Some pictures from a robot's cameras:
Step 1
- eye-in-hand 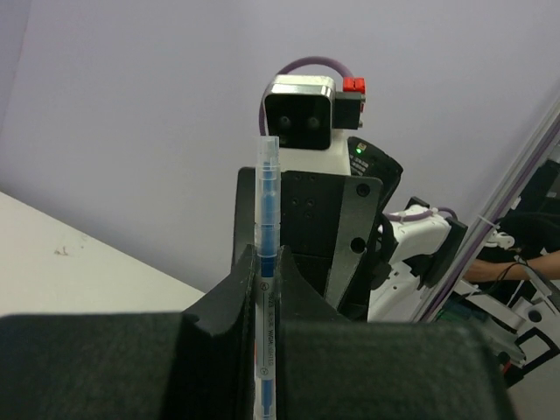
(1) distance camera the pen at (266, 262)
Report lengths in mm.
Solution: 130mm
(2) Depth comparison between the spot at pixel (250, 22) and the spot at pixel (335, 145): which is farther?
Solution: the spot at pixel (250, 22)
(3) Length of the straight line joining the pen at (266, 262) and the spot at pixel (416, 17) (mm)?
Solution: 687mm
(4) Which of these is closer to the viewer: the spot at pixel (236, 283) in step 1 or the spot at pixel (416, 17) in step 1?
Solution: the spot at pixel (236, 283) in step 1
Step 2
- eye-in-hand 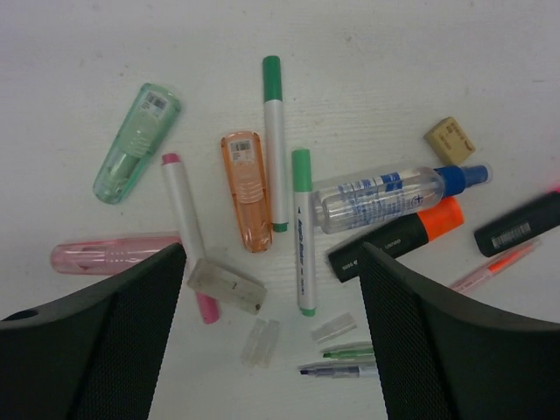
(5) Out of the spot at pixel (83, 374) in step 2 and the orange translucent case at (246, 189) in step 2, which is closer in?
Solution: the spot at pixel (83, 374) in step 2
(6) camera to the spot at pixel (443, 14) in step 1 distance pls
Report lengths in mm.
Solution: 631mm
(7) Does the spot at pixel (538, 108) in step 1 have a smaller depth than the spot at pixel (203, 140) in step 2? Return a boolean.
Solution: false
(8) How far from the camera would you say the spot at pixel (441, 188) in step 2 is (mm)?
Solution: 239mm
